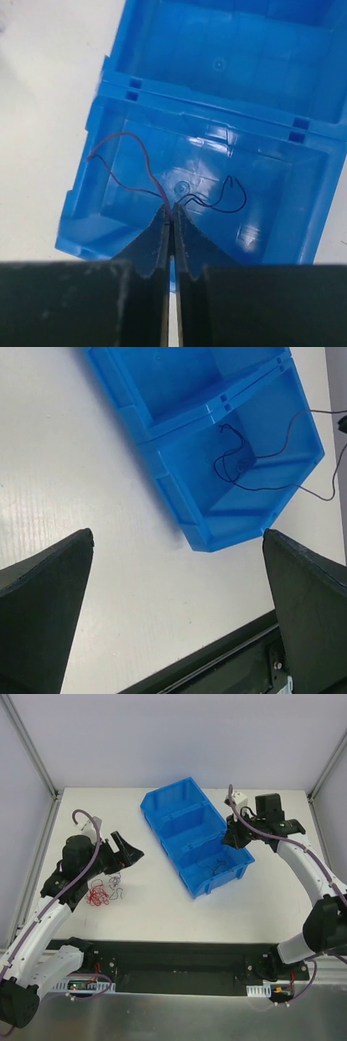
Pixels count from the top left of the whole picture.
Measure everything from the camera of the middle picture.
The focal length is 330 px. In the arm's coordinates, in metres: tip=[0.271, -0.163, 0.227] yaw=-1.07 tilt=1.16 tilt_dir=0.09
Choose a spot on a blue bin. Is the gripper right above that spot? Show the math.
Blue bin: pixel (120, 384)
Spot straight below the gripper: (24, 534)
Offset right in the picture ≈ 0.069 m
Offset up in the picture ≈ 0.153 m
Picture right, in the arm's axes = (cos(yaw), sin(yaw)) = (cos(-1.07), sin(-1.07)) = (0.480, -0.877)
Picture up, in the arm's axes = (-sin(yaw), cos(yaw)) = (0.877, 0.480)
Move = offset right × picture right + offset up × picture up = 0.069 × (0.480, -0.877) + 0.153 × (0.877, 0.480) = (0.167, 0.013) m
Goal = tip + move = (0.271, -0.163) + (0.167, 0.013) = (0.438, -0.150) m
Distance to move = √(0.167² + 0.013²) = 0.168 m
Lined up (within 0.02 m)? 0.168 ≥ 0.02, so no
